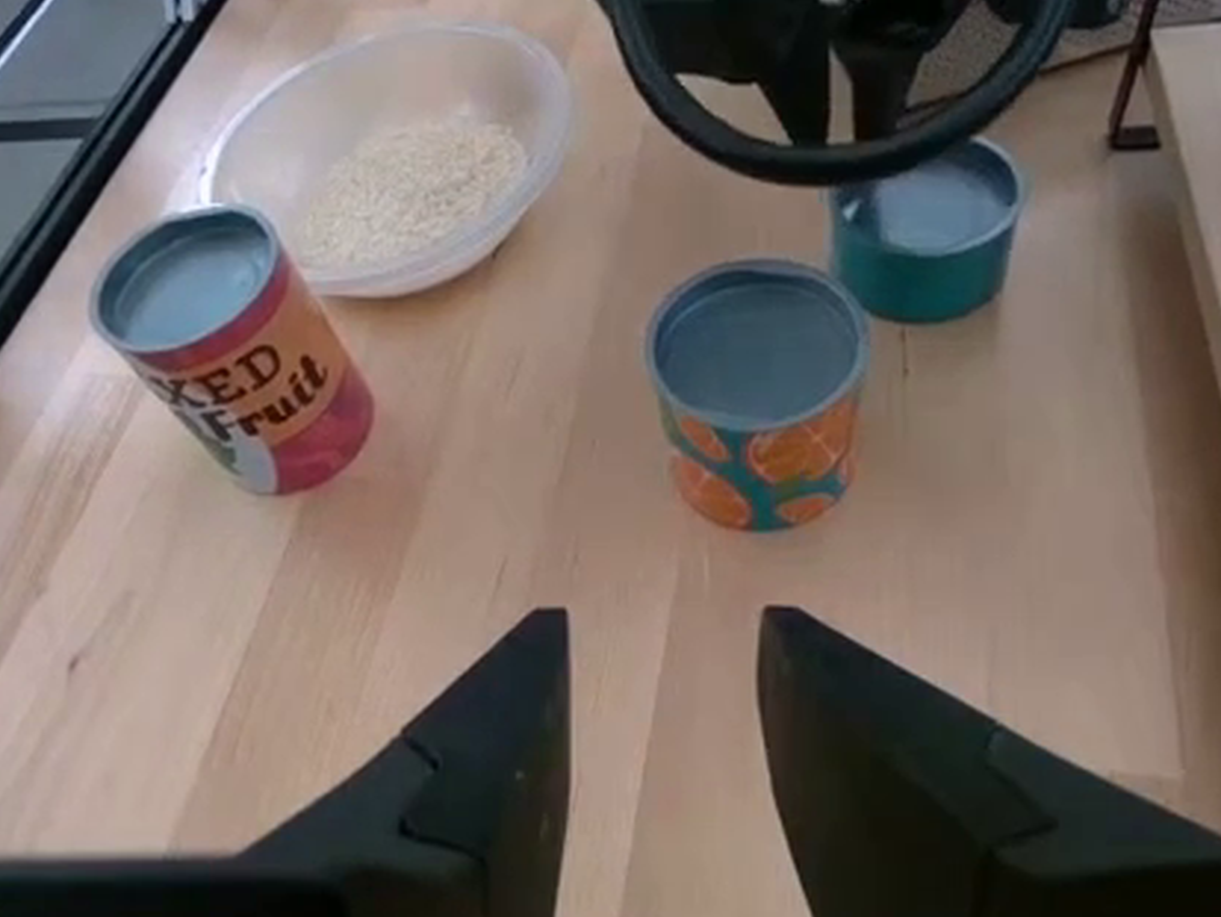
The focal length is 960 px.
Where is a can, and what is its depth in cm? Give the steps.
Position in the image: (210, 316)
Endpoints: (142, 230), (348, 461)
Size in pixels = √((348 − 142)² + (461 − 230)²) = 310 px
Physical size ≈ 10.3 cm
Distance from the camera = focal length × physical size / size in pixels = 960 × 10.3 / 310 = 31.9 cm
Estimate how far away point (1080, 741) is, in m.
0.255
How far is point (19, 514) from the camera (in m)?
0.379
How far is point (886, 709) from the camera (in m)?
0.078
